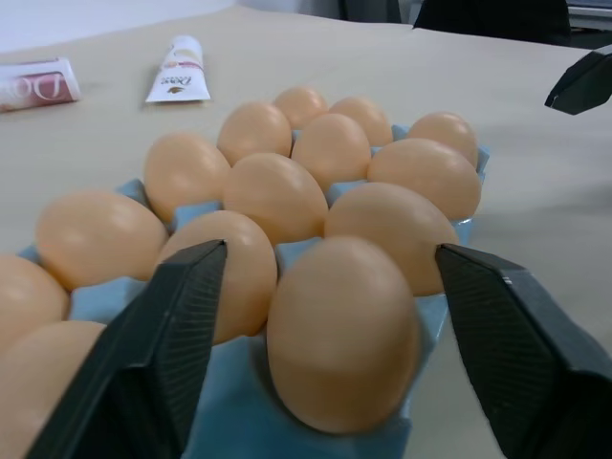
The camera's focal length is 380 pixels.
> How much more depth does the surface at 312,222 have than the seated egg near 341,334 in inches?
2.2 inches
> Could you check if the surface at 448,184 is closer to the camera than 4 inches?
no
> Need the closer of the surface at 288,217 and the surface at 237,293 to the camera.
the surface at 237,293
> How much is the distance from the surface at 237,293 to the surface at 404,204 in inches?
2.4 inches
